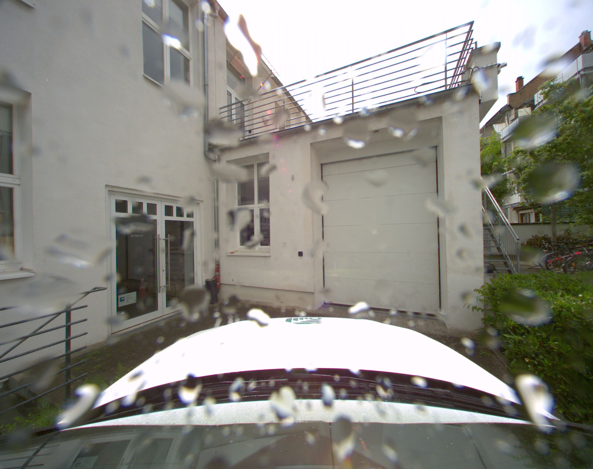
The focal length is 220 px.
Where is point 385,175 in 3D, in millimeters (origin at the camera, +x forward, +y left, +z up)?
(4892, -1880, 1257)

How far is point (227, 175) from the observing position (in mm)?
5925

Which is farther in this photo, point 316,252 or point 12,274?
point 316,252

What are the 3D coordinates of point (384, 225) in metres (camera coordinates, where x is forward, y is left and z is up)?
(4.86, -1.83, 0.17)

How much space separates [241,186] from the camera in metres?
6.37

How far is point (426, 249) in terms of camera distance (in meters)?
4.58

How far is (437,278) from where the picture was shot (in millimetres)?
4421

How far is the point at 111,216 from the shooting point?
3929 mm

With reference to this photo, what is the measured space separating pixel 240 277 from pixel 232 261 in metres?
0.46

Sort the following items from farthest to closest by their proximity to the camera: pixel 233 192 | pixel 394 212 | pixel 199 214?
pixel 233 192 > pixel 199 214 > pixel 394 212

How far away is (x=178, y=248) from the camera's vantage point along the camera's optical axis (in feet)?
22.9

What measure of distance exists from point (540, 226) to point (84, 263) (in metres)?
18.0

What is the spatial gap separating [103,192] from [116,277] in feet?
4.91

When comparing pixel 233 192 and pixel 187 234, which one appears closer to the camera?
pixel 233 192

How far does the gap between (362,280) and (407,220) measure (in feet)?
5.33

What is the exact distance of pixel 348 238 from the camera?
5215mm

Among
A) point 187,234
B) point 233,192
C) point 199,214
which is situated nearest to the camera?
point 199,214

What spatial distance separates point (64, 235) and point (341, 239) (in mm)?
4911

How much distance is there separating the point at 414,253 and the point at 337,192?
7.07 feet

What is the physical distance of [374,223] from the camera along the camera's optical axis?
197 inches

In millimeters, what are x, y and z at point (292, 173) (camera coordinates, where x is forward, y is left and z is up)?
(5065, 186, 1331)

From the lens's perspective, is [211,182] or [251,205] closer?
[211,182]

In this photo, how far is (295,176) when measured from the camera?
5.03 metres
